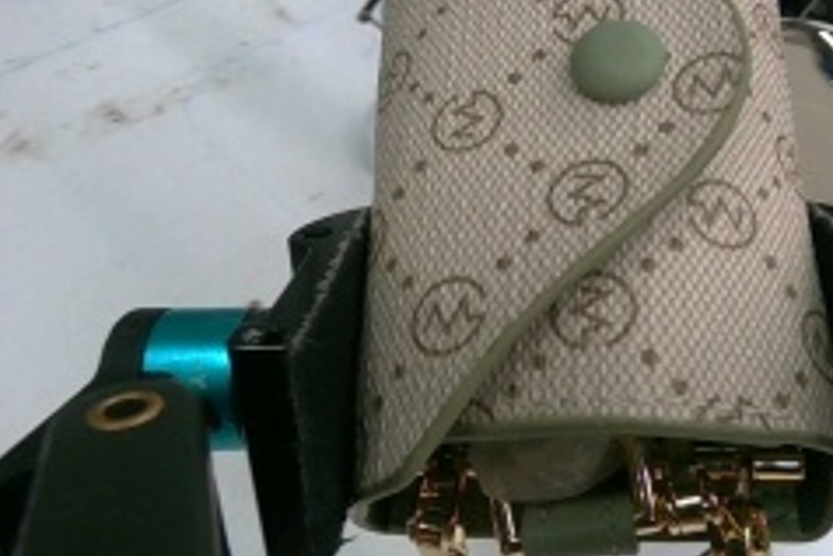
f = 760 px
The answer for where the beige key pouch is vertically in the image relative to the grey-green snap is down.
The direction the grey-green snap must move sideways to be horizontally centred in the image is left.
